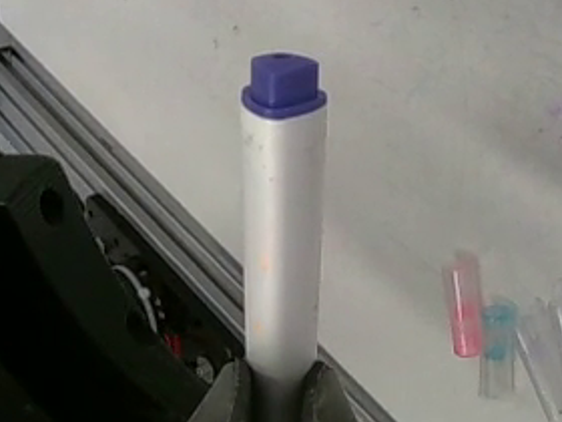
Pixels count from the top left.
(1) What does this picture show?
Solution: It shows a marker held in a dark gripper above a light surface, with metal rails and a few translucent pieces nearby.
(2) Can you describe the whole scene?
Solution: A gripper holds a marker upright over a pale, slightly marked surface. On the right lie a few small translucent items, and on the left are metal rails and dark machine parts with some wiring.
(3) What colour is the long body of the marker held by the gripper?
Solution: White or light grey
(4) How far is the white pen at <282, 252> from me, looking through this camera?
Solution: 123 mm
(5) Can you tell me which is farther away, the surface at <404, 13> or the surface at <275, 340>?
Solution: The surface at <404, 13>
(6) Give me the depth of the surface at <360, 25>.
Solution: 331 mm
